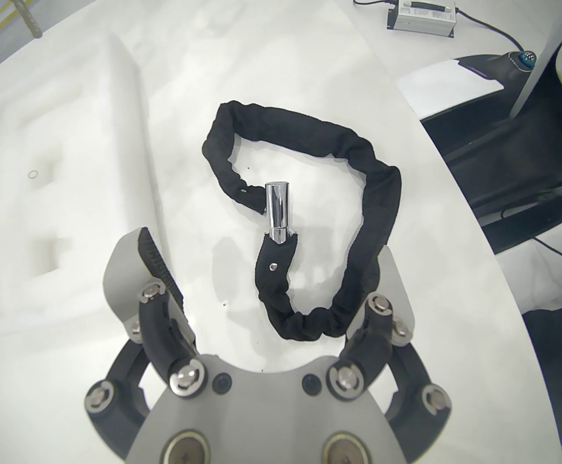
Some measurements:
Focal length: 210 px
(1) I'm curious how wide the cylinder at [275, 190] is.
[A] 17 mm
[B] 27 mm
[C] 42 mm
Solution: [A] 17 mm
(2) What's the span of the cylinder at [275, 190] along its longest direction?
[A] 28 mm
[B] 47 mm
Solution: [B] 47 mm
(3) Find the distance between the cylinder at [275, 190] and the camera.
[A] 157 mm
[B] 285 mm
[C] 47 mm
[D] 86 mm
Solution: [A] 157 mm
